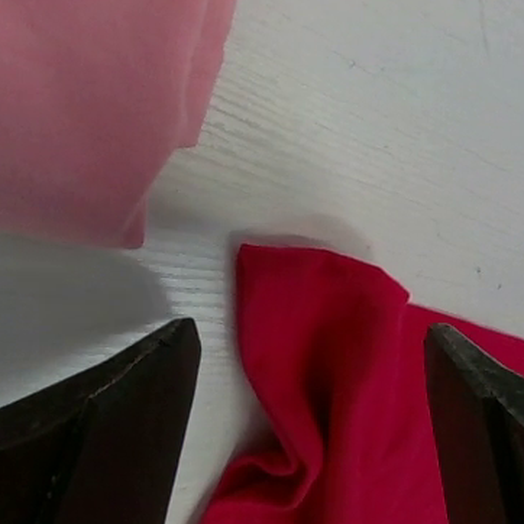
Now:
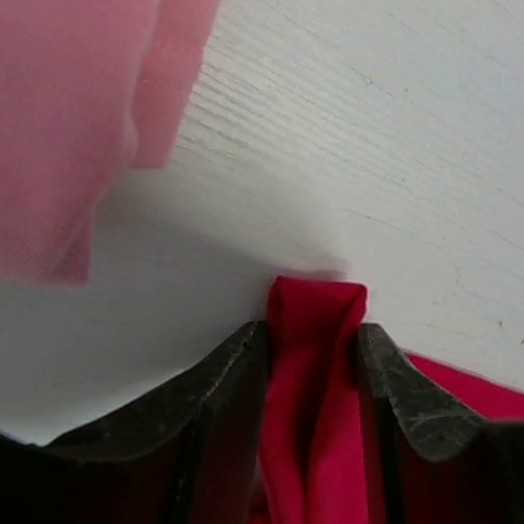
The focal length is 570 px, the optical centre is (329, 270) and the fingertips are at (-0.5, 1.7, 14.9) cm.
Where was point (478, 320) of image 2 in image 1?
[459, 268]
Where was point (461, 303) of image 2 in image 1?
[443, 253]
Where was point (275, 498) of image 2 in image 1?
[288, 439]
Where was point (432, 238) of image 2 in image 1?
[414, 197]
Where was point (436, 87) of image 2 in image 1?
[408, 64]
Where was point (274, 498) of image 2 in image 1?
[287, 439]
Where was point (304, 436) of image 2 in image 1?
[321, 387]
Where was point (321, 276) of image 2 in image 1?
[325, 238]
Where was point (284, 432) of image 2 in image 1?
[294, 383]
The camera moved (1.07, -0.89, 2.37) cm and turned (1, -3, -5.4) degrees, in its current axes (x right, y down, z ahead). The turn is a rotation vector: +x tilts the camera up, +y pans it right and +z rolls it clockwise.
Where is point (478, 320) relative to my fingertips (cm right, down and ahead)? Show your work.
In image 1: (459, 268)
Lens distortion: small
Corrected for the turn = (459, 268) rotated by (-1, 3, 5.4) degrees = (490, 292)
Disparity in y = 292 - 320 = -28 px
Pixels from centre = 292 - 270 = 22 px
Depth = (focal length * move down - pixels from centre * move ahead) / disparity = (570 * (-0.89) - 22 * 2.37) / (-28) = (-507.3 - 52.14) / (-28) = -559.44 / (-28) = 20.0 cm
Right of the camera = (x - centre x) * depth / focal length = (478 - 329) * 20.0 / 570 = 5.2 cm
Down from the camera = (y - centre y) * depth / focal length = (320 - 270) * 20.0 / 570 = 1.8 cm
Offset = (right, down, depth) - fingertips = (5.2, 1.8, 20.0) - (-0.5, 1.7, 14.9) = (5.7, 0.1, 5.1) cm
Would closing now pinch that exact spot? no
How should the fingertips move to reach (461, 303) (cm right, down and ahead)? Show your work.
In image 1: (443, 253)
Lens distortion: small
Corrected for the turn = (443, 253) rotated by (-1, 3, 5.4) degrees = (475, 275)
Disparity in y = 275 - 303 = -28 px
Pixels from centre = 275 - 270 = 5 px
Depth = (focal length * move down - pixels from centre * move ahead) / disparity = (570 * (-0.89) - 5 * 2.37) / (-28) = (-507.3 - 11.85) / (-28) = -519.15 / (-28) = 18.5 cm
Right of the camera = (x - centre x) * depth / focal length = (461 - 329) * 18.5 / 570 = 4.3 cm
Down from the camera = (y - centre y) * depth / focal length = (303 - 270) * 18.5 / 570 = 1.1 cm
Offset = (right, down, depth) - fingertips = (4.3, 1.1, 18.5) - (-0.5, 1.7, 14.9) = (4.8, -0.6, 3.6) cm
Would closing now pinch that exact spot? no
